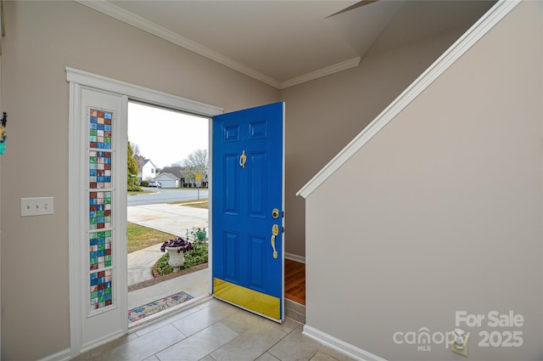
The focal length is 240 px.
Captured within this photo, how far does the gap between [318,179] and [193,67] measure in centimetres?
177

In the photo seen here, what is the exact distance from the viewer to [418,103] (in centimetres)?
149

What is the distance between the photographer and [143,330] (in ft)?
6.84

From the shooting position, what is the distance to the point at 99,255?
191 centimetres

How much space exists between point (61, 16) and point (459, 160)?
2.82 meters

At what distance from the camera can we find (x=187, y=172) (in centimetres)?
588

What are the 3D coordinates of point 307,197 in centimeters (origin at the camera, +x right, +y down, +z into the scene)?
(31, 14, 204)

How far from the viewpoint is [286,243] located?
3.54m

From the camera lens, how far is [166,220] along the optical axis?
712 centimetres

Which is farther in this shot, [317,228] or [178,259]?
[178,259]

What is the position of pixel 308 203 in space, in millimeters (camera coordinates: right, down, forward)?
(314, 195, 2039)

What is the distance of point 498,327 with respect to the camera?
1279 mm

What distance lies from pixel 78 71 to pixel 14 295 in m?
1.57

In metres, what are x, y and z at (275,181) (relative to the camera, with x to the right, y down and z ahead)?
(0.03, 0.01, 2.20)

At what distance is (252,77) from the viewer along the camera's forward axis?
3.18 meters

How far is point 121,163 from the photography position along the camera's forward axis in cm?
202

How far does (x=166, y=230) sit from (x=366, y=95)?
213 inches

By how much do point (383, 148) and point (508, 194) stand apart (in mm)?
679

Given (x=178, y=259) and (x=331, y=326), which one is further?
(x=178, y=259)

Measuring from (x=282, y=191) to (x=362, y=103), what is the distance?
1.60 m

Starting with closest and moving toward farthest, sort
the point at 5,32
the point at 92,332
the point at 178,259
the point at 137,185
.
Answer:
1. the point at 5,32
2. the point at 92,332
3. the point at 178,259
4. the point at 137,185

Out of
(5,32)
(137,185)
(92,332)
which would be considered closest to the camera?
(5,32)

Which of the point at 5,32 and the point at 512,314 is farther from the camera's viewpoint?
the point at 5,32
